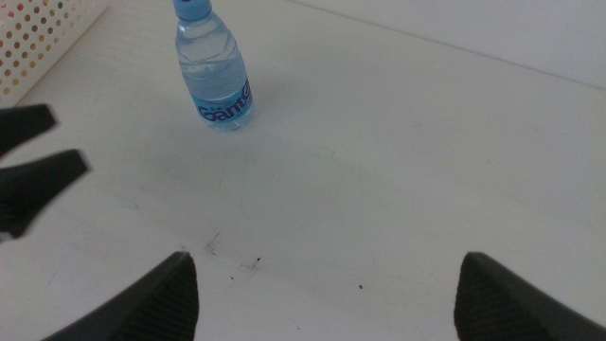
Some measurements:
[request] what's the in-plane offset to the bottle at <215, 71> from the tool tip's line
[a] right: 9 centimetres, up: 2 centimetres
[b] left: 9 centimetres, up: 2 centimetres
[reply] b
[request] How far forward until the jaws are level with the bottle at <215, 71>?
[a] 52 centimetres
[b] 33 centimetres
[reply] b
